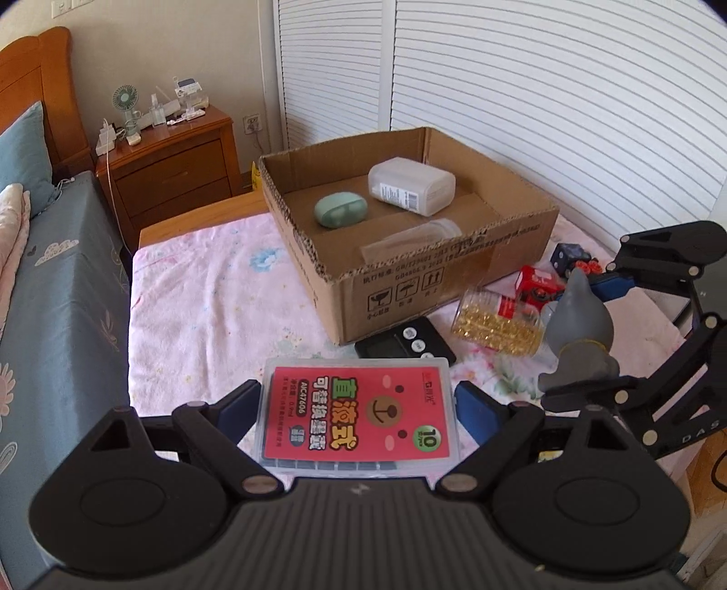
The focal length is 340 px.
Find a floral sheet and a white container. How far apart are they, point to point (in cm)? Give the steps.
Floral sheet: at (200, 336), depth ≈ 28.2 cm
White container: at (417, 187), depth ≈ 34.3 cm
Offset in the image plane ≈ 25.7 cm
Depth offset = 34.3 - 28.2 = 6.1 cm
Distance = √(offset in the image plane² + depth offset²) = √(25.7² + 6.1²) = 26.4 cm
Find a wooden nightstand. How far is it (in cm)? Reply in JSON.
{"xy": [185, 166], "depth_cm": 93.3}
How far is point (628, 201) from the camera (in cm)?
40.5
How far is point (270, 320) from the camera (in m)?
0.297
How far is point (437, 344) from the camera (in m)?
0.268
